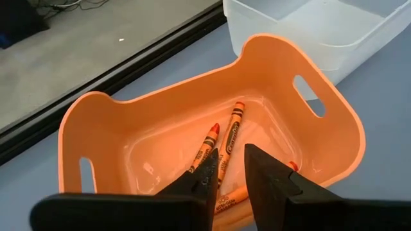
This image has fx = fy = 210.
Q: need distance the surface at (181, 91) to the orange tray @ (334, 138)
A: About 10.9 centimeters.
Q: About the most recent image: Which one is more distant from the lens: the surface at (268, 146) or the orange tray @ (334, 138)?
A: The surface at (268, 146).
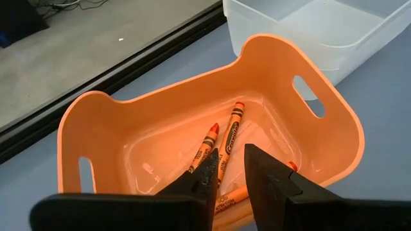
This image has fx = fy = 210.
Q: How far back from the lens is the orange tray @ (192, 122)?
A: About 18.5 centimeters.
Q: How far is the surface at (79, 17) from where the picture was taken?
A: About 204.1 centimeters.
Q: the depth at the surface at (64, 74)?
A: About 156.5 centimeters.
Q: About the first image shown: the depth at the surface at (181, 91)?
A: About 16.5 centimeters.
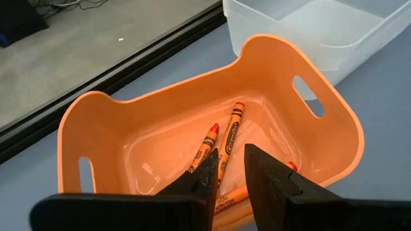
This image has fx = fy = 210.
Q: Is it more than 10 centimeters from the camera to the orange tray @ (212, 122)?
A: Yep.
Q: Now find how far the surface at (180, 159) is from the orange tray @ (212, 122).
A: About 4.2 centimeters.
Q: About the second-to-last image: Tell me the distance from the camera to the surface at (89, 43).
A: About 176.5 centimeters.
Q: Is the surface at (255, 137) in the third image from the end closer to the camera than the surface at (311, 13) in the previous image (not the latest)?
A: Yep.
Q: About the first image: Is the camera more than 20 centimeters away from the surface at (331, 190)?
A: Nope.
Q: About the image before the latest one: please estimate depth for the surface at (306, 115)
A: About 14.5 centimeters.
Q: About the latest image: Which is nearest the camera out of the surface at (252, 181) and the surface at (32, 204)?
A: The surface at (252, 181).
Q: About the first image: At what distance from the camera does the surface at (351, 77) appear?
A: About 19.7 centimeters.
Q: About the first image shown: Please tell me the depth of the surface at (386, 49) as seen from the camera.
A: About 21.2 centimeters.
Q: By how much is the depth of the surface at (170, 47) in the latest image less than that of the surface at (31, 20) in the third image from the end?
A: 166.6 centimeters.
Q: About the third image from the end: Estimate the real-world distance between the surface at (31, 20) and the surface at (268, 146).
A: About 258.9 centimeters.
